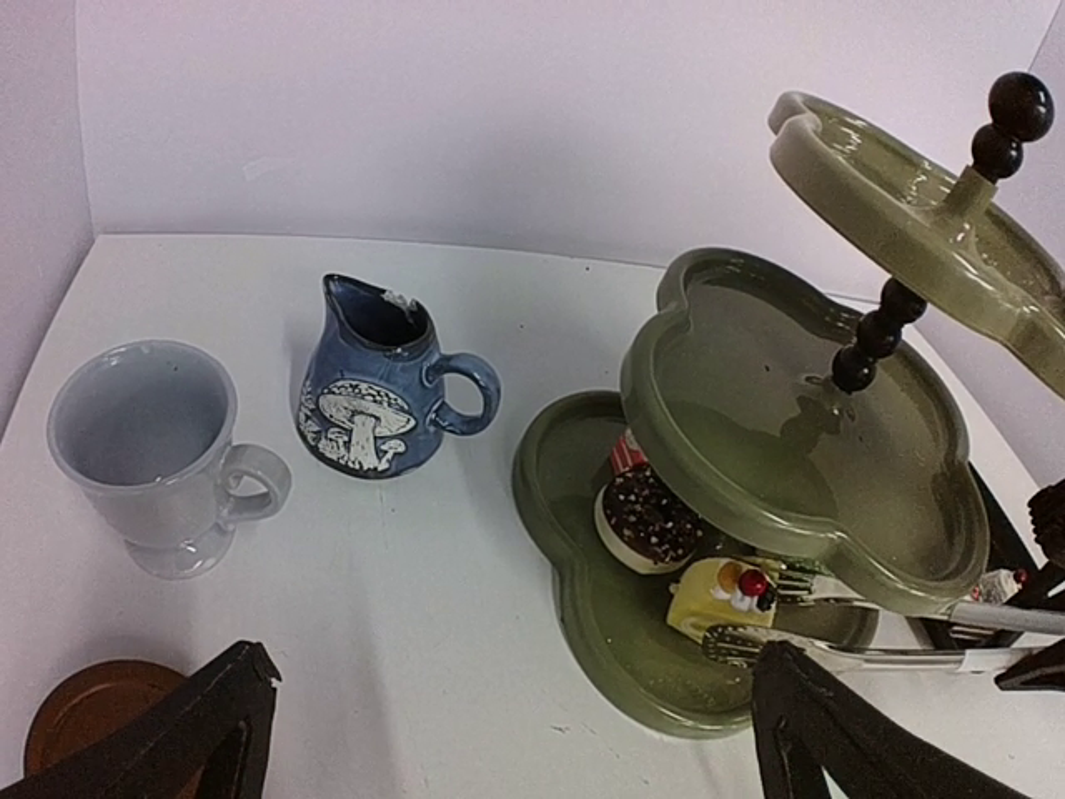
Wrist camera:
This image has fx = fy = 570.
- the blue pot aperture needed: 0.110 m
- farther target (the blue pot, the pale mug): the blue pot
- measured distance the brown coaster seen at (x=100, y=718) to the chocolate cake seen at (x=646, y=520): 0.304 m
